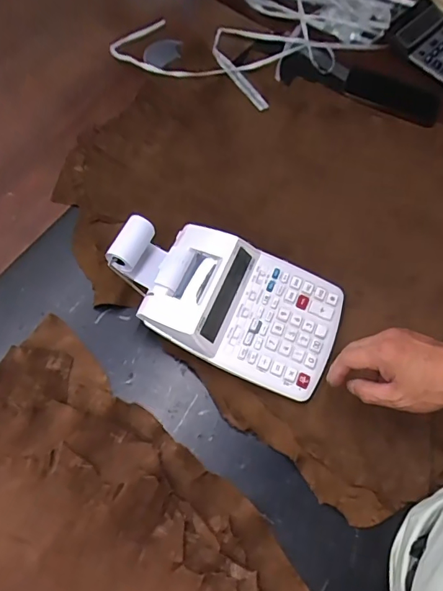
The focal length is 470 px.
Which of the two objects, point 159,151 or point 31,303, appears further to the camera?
point 159,151

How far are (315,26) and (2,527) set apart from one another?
0.920 meters

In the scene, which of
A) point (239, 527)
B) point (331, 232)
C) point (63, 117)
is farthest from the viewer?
point (63, 117)

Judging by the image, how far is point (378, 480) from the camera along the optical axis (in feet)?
1.707

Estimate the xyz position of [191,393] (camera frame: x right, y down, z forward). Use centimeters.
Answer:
(-3.5, 11.5, 55.0)

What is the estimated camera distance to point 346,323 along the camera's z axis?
1.986 ft

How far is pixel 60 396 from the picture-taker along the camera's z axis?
0.535 metres

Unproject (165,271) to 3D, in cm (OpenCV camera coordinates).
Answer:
(-6.6, -2.8, 55.6)

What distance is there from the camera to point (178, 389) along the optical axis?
0.549m

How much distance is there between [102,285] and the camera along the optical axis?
60.3cm

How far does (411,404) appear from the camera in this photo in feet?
1.435

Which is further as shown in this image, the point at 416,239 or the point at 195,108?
the point at 195,108

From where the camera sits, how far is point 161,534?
0.470m

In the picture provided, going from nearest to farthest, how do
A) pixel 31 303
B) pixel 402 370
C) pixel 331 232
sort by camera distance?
pixel 402 370 → pixel 31 303 → pixel 331 232

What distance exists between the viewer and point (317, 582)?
1.570ft

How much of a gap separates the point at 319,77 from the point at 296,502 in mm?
689

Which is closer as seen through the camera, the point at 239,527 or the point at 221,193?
the point at 239,527

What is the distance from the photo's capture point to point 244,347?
544mm

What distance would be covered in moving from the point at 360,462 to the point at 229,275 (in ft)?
0.855

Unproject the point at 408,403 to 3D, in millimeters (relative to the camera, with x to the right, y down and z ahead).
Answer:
(174, 100, 437)

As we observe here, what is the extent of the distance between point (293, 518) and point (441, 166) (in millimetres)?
588

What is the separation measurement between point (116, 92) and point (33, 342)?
0.421m

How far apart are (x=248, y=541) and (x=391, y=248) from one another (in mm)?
412
